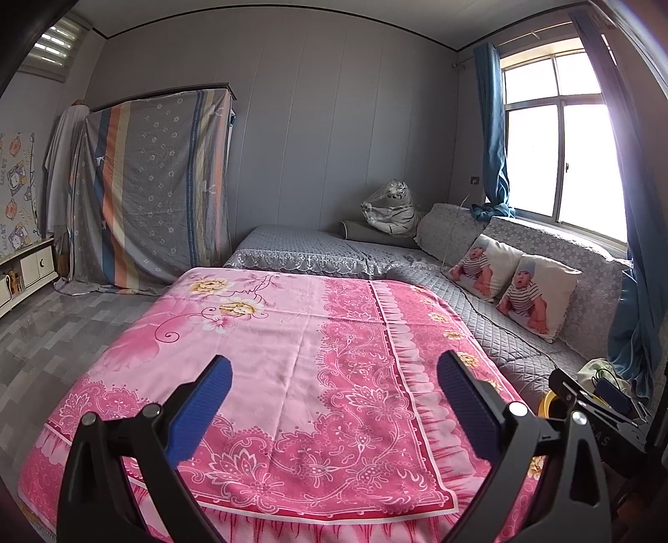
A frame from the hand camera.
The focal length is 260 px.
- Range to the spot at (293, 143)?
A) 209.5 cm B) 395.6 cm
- A)
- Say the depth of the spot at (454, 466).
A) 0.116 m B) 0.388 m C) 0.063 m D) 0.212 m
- D)
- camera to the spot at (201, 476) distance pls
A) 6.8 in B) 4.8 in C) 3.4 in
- A)
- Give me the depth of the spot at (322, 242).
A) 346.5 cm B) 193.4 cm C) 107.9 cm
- B)
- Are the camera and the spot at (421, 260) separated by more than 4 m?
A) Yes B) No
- B)
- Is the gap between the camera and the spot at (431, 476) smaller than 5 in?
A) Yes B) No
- B)
